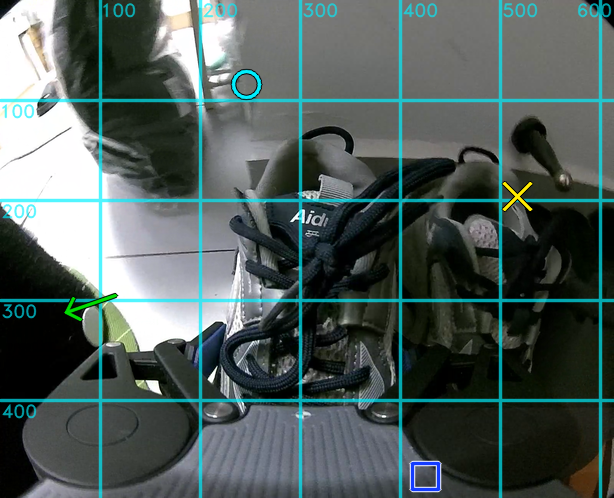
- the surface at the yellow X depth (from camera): 15.2 centimeters
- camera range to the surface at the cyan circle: 16.2 centimeters
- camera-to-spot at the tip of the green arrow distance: 15.3 centimeters
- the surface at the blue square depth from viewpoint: 3.6 centimeters
